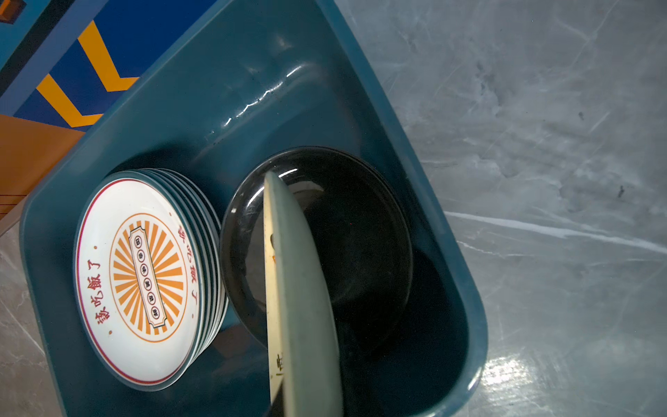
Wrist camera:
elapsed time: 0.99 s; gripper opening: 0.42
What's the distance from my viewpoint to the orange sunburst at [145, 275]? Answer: 0.222 m
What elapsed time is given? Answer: 0.99 s
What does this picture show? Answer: A teal plastic bin on a grey marbled surface holds a stack of white plates with an orange sunburst design beside a round, glossy black dish, with a pale, tapered gripper finger reaching in from the bottom edge.
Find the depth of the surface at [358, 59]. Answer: 0.118 m
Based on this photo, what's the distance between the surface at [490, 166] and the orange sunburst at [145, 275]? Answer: 0.305 m
